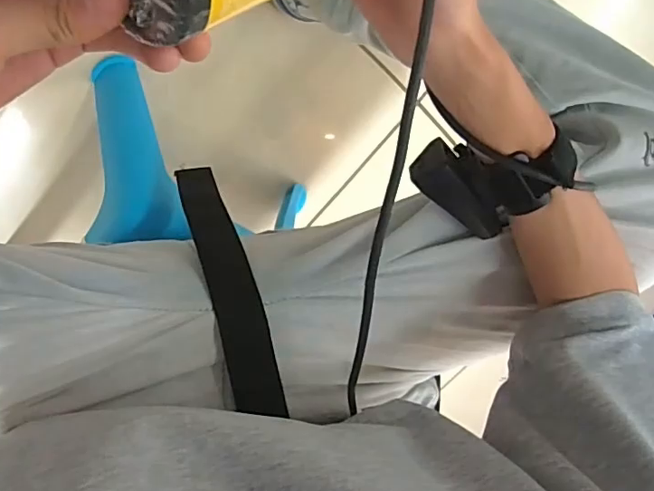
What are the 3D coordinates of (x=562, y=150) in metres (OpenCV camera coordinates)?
(0.137, -0.053, 0.297)

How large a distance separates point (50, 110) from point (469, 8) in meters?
0.556

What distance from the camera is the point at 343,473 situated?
23.8 cm

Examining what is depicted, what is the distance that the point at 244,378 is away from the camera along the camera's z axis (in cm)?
34.8

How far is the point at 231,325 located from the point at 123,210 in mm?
191

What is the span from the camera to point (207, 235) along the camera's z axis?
0.386 meters

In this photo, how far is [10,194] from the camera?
25.30 inches

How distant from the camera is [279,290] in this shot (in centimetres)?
36.7

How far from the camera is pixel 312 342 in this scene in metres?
0.376

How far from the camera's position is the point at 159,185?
1.623 feet

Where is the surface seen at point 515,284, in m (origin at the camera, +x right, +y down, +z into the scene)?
(0.139, 0.026, 0.390)

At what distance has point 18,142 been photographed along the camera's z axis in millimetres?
619

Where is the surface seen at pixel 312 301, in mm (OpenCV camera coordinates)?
(-10, 36, 368)

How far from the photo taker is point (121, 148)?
0.530 m

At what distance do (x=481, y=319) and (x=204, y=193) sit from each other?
23.6 centimetres
